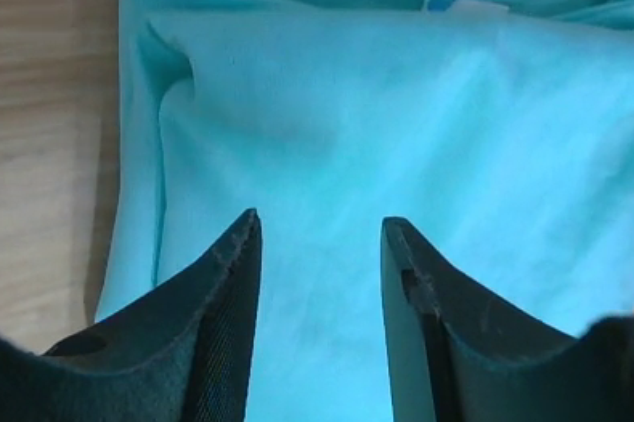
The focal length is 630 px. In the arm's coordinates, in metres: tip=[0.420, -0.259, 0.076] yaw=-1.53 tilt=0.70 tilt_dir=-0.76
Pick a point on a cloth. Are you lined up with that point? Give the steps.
Cloth: pixel (299, 87)
Going straight down, the gripper lands at: (271, 178)
Offset right in the image ≈ 0.007 m
Offset up in the image ≈ 0.027 m
Image right, in the arm's axes = (cos(yaw), sin(yaw)) = (cos(-1.53), sin(-1.53)) = (0.041, -0.999)
Image up, in the arm's axes = (-sin(yaw), cos(yaw)) = (0.999, 0.041)
Move = offset right × image right + offset up × image up = 0.007 × (0.041, -0.999) + 0.027 × (0.999, 0.041) = (0.027, -0.006) m
Goal = tip + move = (0.420, -0.259) + (0.027, -0.006) = (0.447, -0.265) m
Length of the move = √(0.027² + (-0.006)²) = 0.028 m
Lined up (within 0.02 m)? 0.028 ≥ 0.02, so no
